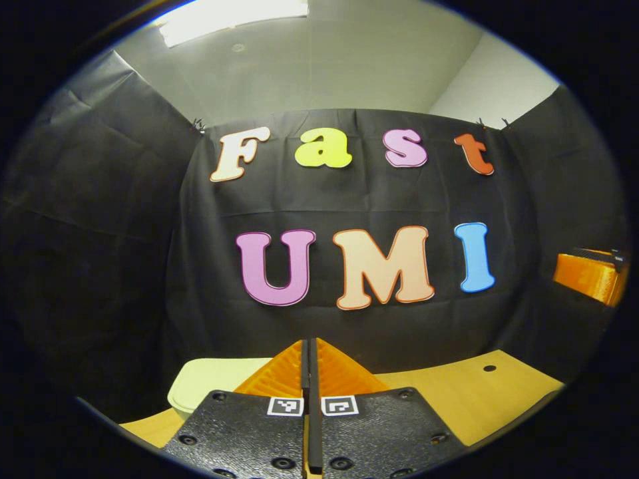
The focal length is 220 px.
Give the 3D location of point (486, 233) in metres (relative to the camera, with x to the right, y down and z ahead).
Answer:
(0.629, -0.027, 0.616)

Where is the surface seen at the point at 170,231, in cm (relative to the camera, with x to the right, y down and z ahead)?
(-61.7, -4.2, 72.4)

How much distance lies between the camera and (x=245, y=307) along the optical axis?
696mm

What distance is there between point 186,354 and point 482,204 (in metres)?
1.41

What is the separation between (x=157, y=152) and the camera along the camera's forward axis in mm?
595

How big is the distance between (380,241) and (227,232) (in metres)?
0.56

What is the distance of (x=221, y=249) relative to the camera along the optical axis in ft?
2.43

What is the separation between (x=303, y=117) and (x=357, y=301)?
0.92 metres

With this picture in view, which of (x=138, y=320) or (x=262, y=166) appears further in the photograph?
(x=262, y=166)

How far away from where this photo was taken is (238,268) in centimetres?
72.2

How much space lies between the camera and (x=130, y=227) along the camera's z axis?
511mm

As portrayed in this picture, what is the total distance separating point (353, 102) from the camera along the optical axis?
1669mm

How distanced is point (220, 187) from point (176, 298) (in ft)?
1.82

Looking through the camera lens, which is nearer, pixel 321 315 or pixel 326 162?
pixel 321 315

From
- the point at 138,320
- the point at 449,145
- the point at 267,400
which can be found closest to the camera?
the point at 267,400

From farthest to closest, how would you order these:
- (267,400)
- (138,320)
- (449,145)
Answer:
(449,145)
(138,320)
(267,400)

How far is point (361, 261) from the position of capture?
68.8 cm

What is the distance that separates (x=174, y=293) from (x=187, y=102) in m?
2.03

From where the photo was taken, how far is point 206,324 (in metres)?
0.69

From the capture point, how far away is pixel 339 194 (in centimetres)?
74.9

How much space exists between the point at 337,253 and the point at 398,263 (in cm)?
20.7

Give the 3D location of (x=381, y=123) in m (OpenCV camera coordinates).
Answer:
(0.285, -0.593, 0.797)
